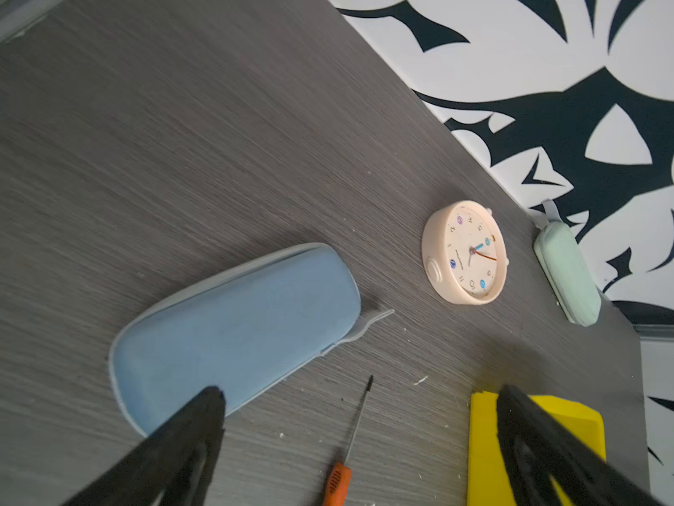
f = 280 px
Going straight from the surface at (x=373, y=374) to the surface at (x=235, y=376) covers 15.0 cm.
Going straight from the surface at (x=189, y=484) to the surface at (x=314, y=219) covers 22.8 cm.
Going straight from the surface at (x=367, y=348) to the surface at (x=277, y=31) covers 34.2 cm.
